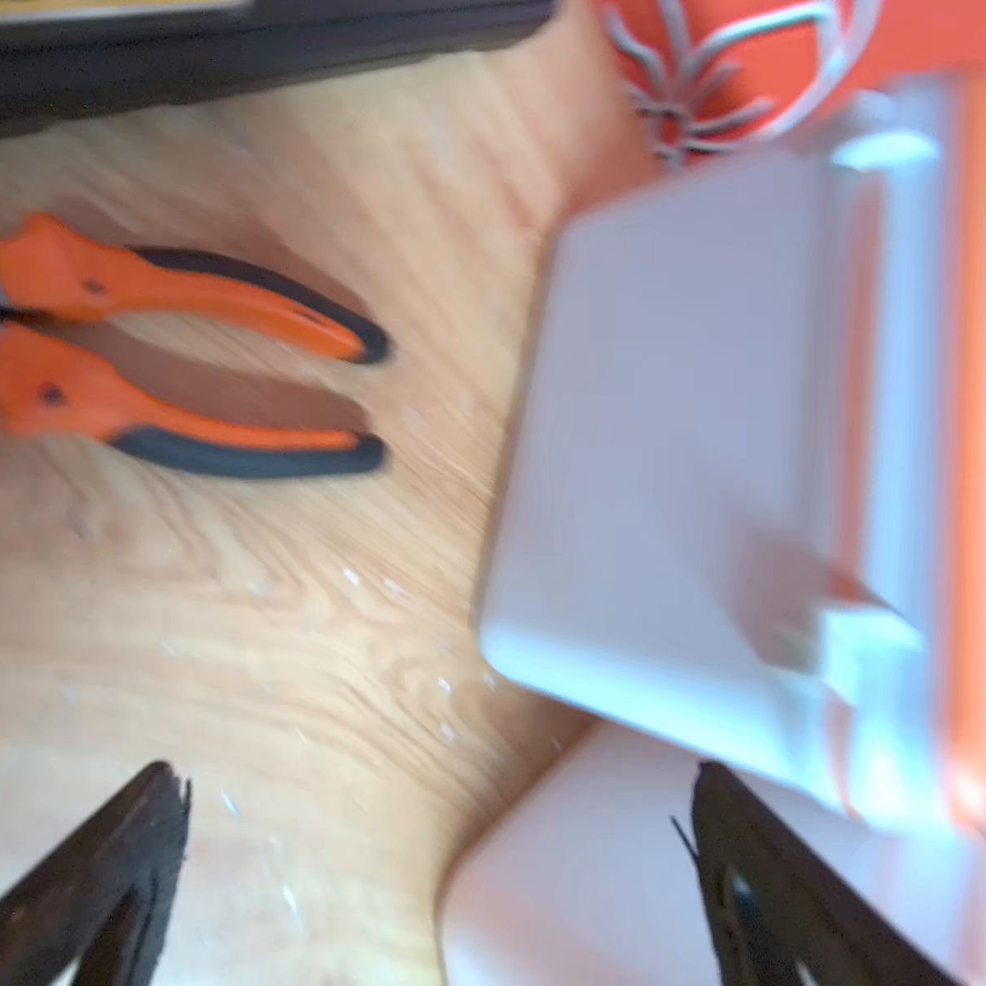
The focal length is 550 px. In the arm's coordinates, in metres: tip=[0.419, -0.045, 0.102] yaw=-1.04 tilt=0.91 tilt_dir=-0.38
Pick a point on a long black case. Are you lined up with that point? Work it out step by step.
Long black case: pixel (154, 69)
Going straight down, the gripper lands at: (219, 674)
Error right in the image ≈ -0.027 m
Error up in the image ≈ 0.139 m
Image right, in the arm's axes = (cos(yaw), sin(yaw)) = (cos(-1.04), sin(-1.04)) = (0.506, -0.862)
Image up, in the arm's axes = (-sin(yaw), cos(yaw)) = (0.862, 0.506)
Move = error right × image right + error up × image up = -0.027 × (0.506, -0.862) + 0.139 × (0.862, 0.506) = (0.106, 0.094) m
New position = tip + move = (0.419, -0.045) + (0.106, 0.094) = (0.525, 0.049) m
Length of the move = √(0.106² + 0.094²) = 0.142 m
Lined up (within 0.02 m)? 0.142 ≥ 0.02, so no
